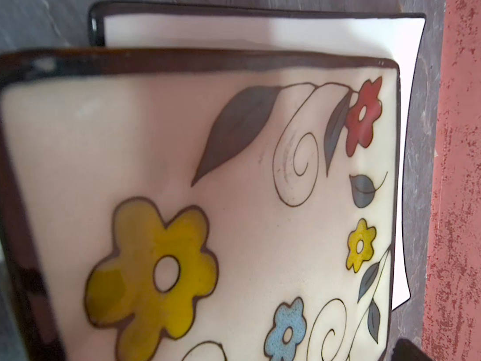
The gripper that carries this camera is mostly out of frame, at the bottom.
What's the left-right and up-down distance between where the gripper is pointing and the top plate @ (237, 223) (cm)?
Answer:
0.2 cm left, then 2.5 cm up
Forward gap along the tool axis between gripper tips and the top plate @ (237, 223) (cm)?
Answer:
3.5 cm
